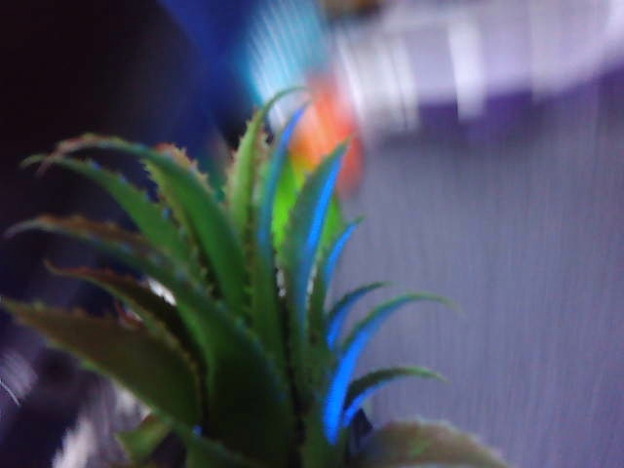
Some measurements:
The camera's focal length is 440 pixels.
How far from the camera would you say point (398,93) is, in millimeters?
407 mm, roughly.
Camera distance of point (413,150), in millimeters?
The camera is 397 mm from point (413,150).
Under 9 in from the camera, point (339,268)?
No.
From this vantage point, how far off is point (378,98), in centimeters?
Point (378,98) sits about 41.9 cm away.
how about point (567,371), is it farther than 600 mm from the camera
No.
